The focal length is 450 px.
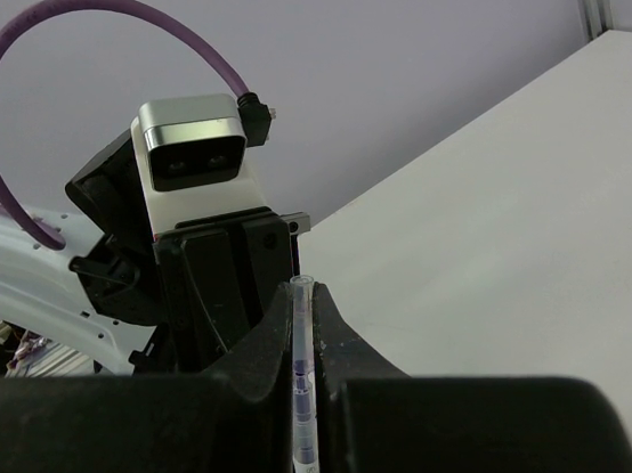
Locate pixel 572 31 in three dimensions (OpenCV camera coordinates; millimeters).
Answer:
(430, -345, 745)

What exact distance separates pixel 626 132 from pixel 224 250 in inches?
20.96

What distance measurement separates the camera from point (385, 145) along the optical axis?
0.765m

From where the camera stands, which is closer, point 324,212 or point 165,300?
point 165,300

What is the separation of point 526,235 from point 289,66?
40.9 centimetres

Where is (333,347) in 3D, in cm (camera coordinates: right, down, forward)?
(0.4, 2.3, 9.3)

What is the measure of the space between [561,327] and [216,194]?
340mm

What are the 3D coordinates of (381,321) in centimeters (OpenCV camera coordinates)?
(7.5, 9.8, 51.4)

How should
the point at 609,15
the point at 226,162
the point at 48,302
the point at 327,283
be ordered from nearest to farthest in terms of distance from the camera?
the point at 226,162, the point at 48,302, the point at 327,283, the point at 609,15

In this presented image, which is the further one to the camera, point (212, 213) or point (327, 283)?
point (327, 283)

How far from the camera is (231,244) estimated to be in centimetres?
20.6

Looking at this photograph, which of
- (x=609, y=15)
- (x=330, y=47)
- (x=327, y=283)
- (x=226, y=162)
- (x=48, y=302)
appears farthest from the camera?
(x=609, y=15)

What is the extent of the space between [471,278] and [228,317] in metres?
0.356

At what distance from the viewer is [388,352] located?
47.8 centimetres

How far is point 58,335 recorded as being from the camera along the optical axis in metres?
0.429

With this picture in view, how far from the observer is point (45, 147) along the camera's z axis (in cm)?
63.4

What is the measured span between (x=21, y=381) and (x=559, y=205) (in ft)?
1.808

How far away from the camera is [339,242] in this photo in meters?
0.666

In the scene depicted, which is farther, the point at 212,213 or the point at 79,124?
the point at 79,124

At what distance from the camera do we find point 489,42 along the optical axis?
72.1 centimetres

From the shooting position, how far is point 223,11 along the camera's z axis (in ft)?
1.994

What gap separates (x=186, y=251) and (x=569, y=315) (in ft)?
1.178

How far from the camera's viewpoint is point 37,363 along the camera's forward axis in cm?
91.1
